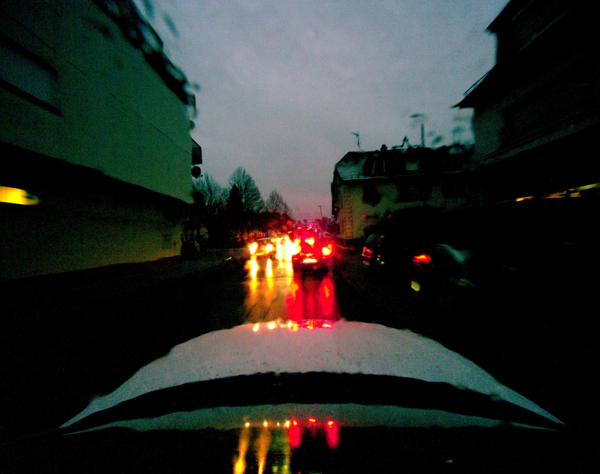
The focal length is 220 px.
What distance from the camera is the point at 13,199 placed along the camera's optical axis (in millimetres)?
5904

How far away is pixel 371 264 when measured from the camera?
7811 mm

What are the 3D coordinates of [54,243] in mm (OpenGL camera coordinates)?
(-7554, -221, -6791)

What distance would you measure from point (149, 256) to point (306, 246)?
7.76 metres

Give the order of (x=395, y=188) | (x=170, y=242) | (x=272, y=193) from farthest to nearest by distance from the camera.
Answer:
(x=272, y=193) > (x=395, y=188) > (x=170, y=242)

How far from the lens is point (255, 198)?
33.4 meters

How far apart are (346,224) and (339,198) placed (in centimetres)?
518

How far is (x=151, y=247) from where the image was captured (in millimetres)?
11179

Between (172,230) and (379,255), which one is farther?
(172,230)

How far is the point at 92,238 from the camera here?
8034 mm

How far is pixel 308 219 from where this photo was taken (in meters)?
68.1

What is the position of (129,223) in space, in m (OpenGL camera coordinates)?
(-7.62, 0.51, -9.81)

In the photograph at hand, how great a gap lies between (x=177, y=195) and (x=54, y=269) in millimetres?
6324

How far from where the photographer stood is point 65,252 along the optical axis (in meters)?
7.10

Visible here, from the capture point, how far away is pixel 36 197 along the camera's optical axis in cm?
644

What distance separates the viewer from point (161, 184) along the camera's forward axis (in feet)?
35.6

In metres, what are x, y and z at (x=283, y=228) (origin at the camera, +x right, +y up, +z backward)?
(-7.03, 2.42, -77.41)

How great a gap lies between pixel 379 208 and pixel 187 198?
1624 centimetres

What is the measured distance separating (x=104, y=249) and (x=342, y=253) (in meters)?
13.6

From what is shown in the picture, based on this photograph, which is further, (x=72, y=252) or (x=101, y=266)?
(x=101, y=266)

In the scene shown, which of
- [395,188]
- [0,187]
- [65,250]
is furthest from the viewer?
[395,188]

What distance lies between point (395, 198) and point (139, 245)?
65.4 feet

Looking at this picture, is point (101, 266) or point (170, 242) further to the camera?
point (170, 242)
